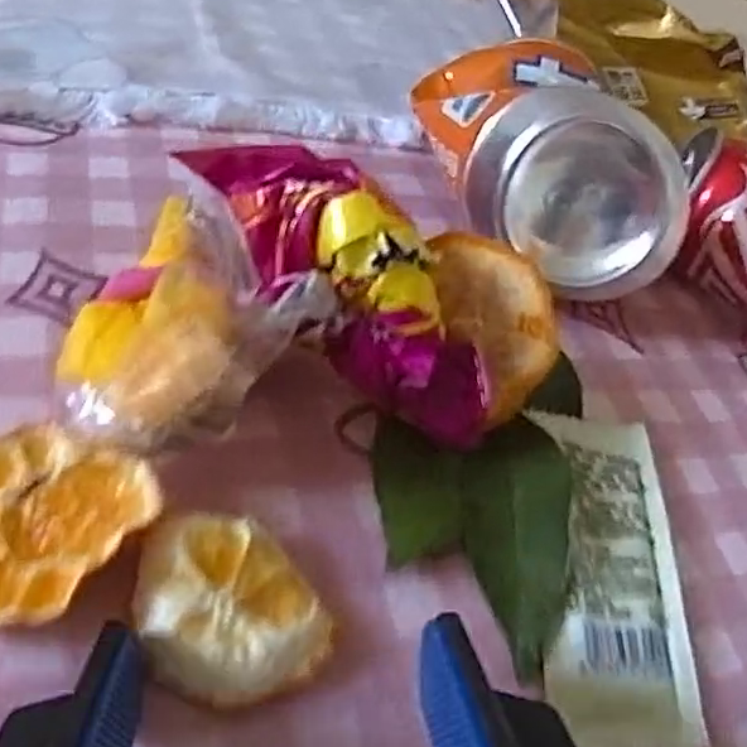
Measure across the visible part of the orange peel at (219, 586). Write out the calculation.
True size ≈ 3.5 cm
Edges: (192, 513), (263, 702)
Apparent size = √((263 − 192)² + (702 − 513)²) = 202 px
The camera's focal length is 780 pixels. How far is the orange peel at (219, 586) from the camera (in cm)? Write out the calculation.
Depth = focal length × true size ÷ apparent size = 780 × 3.5 ÷ 202 = 13.5 cm
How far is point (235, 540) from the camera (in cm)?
13.5
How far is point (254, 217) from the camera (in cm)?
14.9
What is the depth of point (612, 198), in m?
0.18
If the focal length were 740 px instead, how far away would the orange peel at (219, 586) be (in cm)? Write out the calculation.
Depth = focal length × true size ÷ apparent size = 740 × 3.5 ÷ 202 = 12.8 cm
